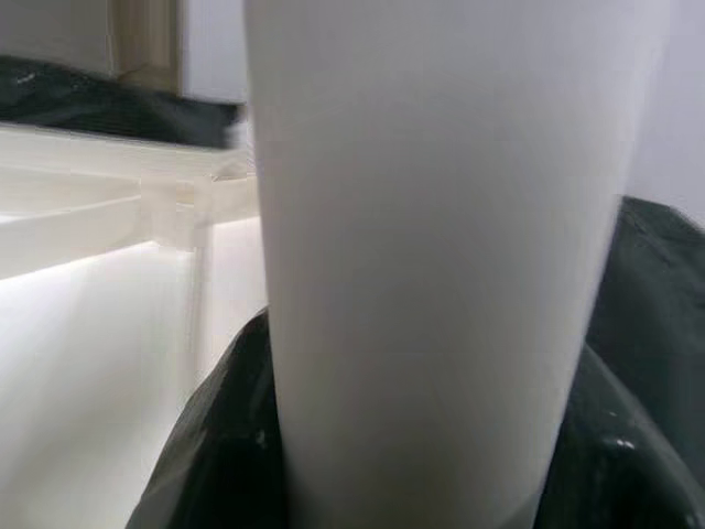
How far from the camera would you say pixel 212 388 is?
0.204 ft

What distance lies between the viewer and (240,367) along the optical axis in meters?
0.063

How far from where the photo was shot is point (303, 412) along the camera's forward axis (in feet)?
0.179

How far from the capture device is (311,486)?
2.26 inches

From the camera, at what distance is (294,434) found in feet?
0.185

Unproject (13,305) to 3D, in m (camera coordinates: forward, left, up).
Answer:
(0.196, 0.150, -0.020)

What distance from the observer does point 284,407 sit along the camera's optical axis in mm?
57

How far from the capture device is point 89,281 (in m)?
0.216

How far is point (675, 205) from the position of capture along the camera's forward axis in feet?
1.519

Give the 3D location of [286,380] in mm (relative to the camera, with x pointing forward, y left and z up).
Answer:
(55, 8, -15)

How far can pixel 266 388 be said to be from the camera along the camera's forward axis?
6.0 centimetres

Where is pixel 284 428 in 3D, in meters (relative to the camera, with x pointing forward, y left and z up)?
(0.057, 0.009, -0.022)

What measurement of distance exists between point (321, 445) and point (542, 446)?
2.8cm
